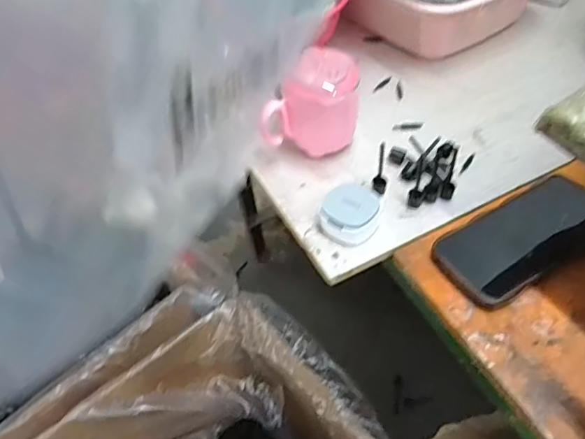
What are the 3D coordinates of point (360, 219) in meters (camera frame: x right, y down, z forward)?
(0.064, 0.000, 0.468)

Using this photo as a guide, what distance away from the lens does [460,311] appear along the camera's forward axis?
1.367 feet

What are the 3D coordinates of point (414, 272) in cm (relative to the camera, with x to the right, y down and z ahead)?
(11.0, 4.8, 44.9)

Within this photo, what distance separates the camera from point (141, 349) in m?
0.744

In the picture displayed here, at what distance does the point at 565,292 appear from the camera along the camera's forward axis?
419 millimetres

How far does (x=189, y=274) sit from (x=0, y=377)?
289 mm

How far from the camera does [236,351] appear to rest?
757 millimetres

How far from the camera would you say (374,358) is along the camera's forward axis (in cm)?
112.8

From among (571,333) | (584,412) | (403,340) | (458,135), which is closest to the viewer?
(584,412)

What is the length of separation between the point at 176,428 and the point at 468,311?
0.584m

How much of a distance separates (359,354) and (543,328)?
0.775 metres

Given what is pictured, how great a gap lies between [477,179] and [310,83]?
19.7cm

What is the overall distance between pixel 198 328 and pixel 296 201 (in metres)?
0.312

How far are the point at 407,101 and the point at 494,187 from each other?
16.7cm

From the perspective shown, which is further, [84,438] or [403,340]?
[403,340]

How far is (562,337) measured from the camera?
0.395m

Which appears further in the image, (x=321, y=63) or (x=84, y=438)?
(x=84, y=438)

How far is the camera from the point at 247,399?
79.5 centimetres

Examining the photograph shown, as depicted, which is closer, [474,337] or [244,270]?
[474,337]

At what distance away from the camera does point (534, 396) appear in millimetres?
367

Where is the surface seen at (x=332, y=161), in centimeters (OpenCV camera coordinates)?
(4.4, -6.4, 55.3)

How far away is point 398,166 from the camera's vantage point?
53.0cm

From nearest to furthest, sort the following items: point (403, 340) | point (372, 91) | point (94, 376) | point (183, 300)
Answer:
point (372, 91) < point (94, 376) < point (183, 300) < point (403, 340)
